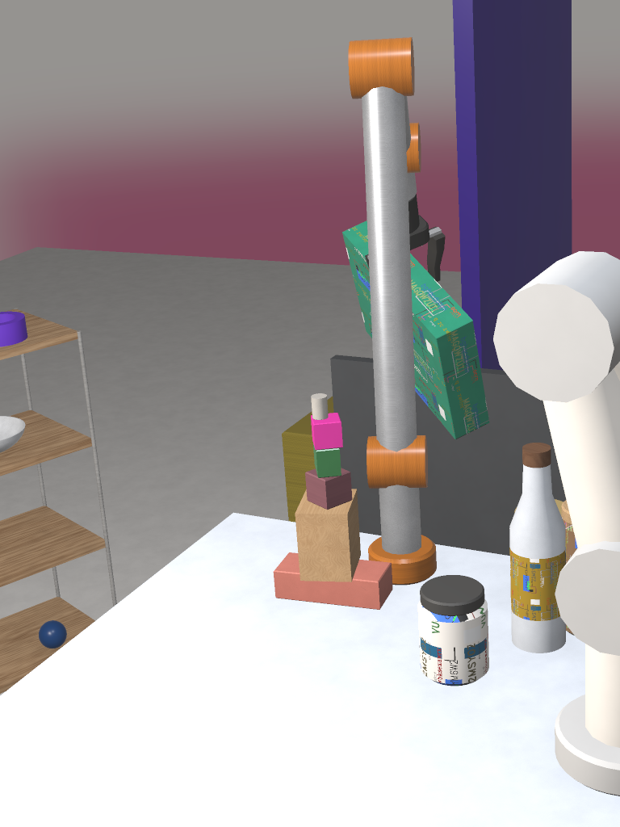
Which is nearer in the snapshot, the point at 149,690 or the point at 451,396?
the point at 149,690

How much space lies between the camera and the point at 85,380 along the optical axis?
10.033 ft

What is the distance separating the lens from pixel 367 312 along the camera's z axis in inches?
82.51

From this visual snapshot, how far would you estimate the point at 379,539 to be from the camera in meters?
1.707

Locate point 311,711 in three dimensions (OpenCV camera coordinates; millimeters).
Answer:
(1, 310, 1413)

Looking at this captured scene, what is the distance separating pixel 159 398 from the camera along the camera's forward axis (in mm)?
4970

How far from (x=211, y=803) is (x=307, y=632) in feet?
1.064

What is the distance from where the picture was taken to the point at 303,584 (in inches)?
64.18

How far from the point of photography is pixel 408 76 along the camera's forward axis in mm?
1505

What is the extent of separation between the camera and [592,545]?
1194 millimetres

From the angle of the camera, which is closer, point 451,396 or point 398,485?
point 398,485

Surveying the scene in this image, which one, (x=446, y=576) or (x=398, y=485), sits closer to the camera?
(x=446, y=576)

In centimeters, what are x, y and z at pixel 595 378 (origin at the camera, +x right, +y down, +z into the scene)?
(23.7, -2.9, 112.5)

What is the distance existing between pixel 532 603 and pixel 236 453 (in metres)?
2.976

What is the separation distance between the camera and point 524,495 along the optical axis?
4.758 feet

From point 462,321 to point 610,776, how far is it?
0.750 m

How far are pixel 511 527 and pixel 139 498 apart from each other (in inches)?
108.28
